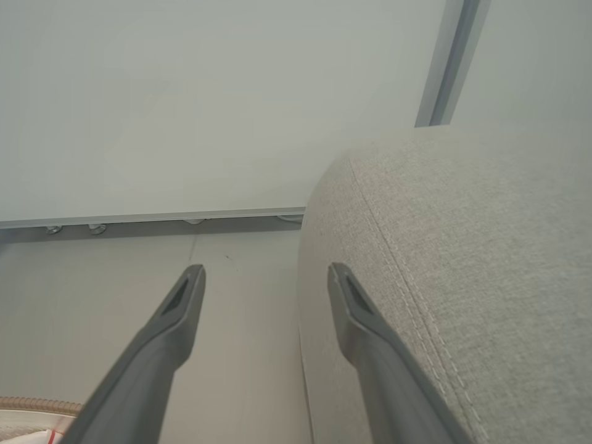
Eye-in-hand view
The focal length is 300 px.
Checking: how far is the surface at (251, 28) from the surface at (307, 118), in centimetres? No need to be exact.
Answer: It's about 17 centimetres.
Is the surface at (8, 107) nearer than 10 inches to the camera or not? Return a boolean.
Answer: false
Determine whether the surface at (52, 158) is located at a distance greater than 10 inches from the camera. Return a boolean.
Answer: true
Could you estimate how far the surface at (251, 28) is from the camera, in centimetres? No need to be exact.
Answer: Depth: 49 centimetres.
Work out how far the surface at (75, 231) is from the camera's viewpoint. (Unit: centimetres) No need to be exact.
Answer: The surface at (75, 231) sits about 73 centimetres away.
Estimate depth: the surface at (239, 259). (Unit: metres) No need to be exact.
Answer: 0.67 metres or so.
